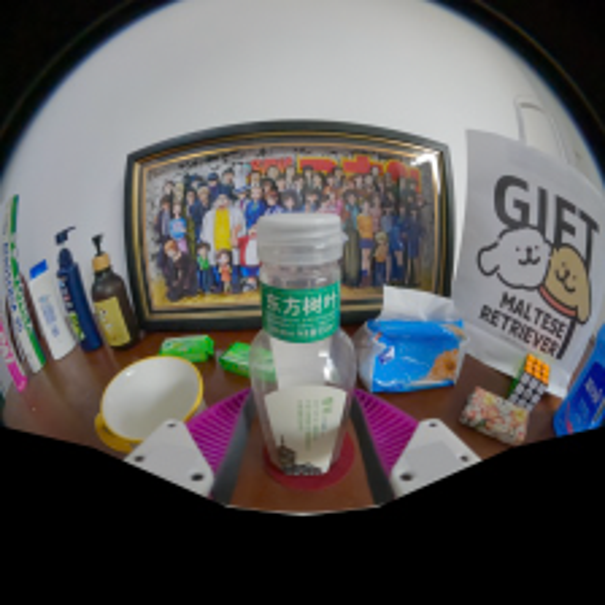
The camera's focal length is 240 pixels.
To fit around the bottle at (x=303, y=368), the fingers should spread 5.0 cm.
